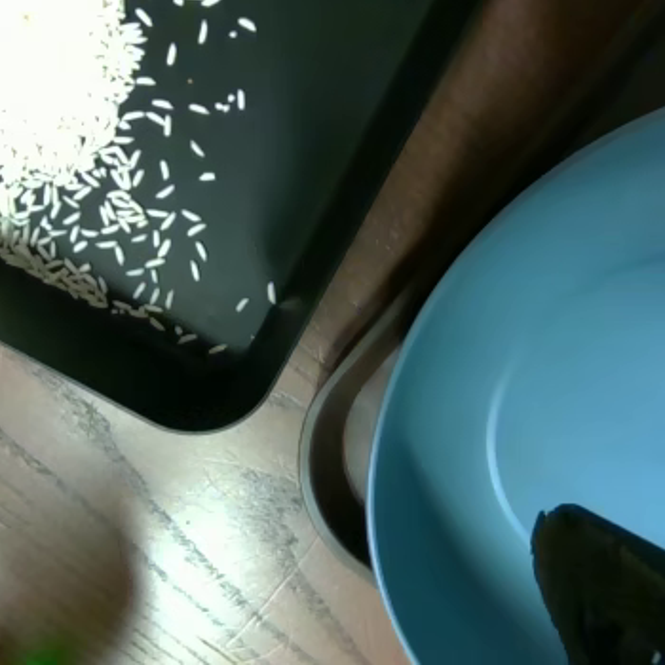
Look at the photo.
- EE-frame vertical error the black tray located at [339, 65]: up 0.061 m
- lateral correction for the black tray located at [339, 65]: right 0.029 m
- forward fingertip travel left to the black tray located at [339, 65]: 0.129 m
